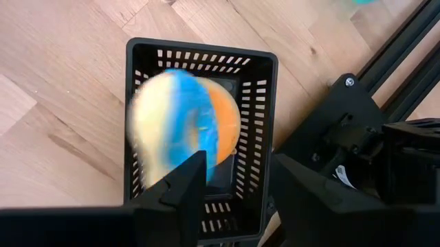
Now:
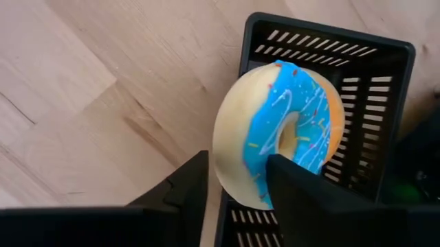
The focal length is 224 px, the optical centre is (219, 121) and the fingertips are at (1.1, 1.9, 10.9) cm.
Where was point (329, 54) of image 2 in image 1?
[219, 64]
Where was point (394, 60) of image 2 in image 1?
[266, 66]
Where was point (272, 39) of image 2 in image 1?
[163, 56]
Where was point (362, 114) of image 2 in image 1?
[254, 113]
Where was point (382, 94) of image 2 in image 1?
[262, 95]
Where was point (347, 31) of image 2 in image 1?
[216, 46]
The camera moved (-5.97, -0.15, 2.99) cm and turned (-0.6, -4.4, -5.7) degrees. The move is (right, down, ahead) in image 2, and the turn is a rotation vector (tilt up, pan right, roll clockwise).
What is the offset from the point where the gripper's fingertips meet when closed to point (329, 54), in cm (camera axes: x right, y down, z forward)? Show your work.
In image 1: (219, 64)
Lens distortion: small
Corrected for the turn = (219, 64) rotated by (0.6, 4.4, 5.7) degrees = (242, 62)
Parallax in x = 242 - 329 = -87 px
Pixels from centre = 242 - 219 = 23 px
Depth = (focal length * move right - pixels from centre * move ahead) / parallax = (224 * (-5.97) - 23 * 2.99) / (-87) = (-1337.28 - 68.77) / (-87) = -1406.05 / (-87) = 16.2 cm
Right of the camera ~ 8.1 cm
Down from the camera ~ -4.9 cm
Offset = (right, down, depth) - fingertips = (8.1, -4.9, 16.2) - (1.1, 1.9, 10.9) = (7.0, -6.8, 5.3) cm
If I closed now, would that point be between the fingertips? no
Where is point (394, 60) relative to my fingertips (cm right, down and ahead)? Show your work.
In image 1: (266, 66)
Lens distortion: small
Corrected for the turn = (266, 66) rotated by (0.6, 4.4, 5.7) degrees = (290, 68)
Parallax in x = 290 - 394 = -104 px
Pixels from centre = 290 - 219 = 71 px
Depth = (focal length * move right - pixels from centre * move ahead) / parallax = (224 * (-5.97) - 71 * 2.99) / (-104) = (-1337.28 - 212.29) / (-104) = -1549.57 / (-104) = 14.9 cm
Right of the camera ~ 11.8 cm
Down from the camera ~ -4.1 cm
Offset = (right, down, depth) - fingertips = (11.8, -4.1, 14.9) - (1.1, 1.9, 10.9) = (10.7, -6.0, 4.0) cm
If I closed now, would that point be between the fingertips? no
